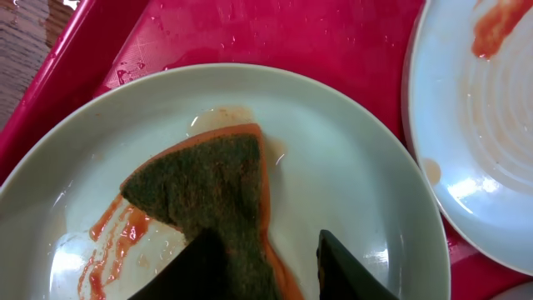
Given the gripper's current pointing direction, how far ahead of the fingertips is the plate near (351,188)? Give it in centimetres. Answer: Approximately 3.6 centimetres.
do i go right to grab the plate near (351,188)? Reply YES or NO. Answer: YES.
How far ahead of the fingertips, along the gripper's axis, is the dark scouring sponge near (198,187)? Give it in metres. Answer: Approximately 0.020 metres.
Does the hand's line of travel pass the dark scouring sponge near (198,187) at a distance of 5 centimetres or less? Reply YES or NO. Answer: YES.
